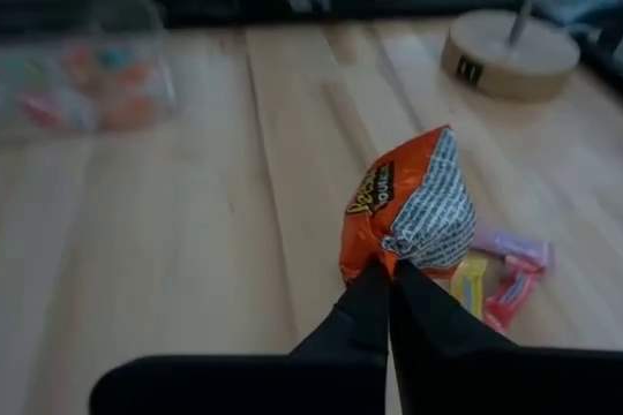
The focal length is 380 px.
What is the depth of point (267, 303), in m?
0.226
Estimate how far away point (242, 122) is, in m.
0.336
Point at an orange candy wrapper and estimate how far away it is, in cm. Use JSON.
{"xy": [411, 218], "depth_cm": 10.5}
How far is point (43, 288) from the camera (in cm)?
22.3
